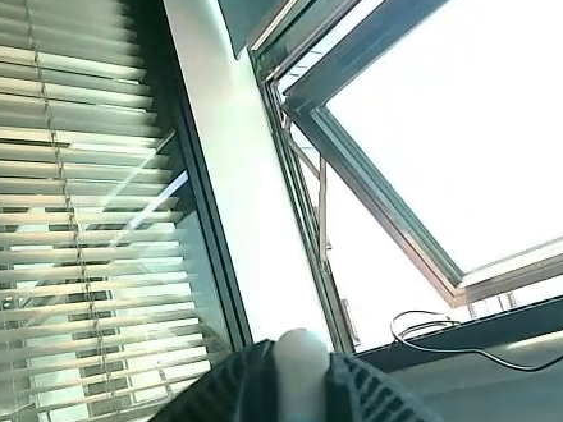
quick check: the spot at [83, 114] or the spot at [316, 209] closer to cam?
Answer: the spot at [83, 114]
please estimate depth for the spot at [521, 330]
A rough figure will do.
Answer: 17 in
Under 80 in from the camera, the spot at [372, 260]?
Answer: yes
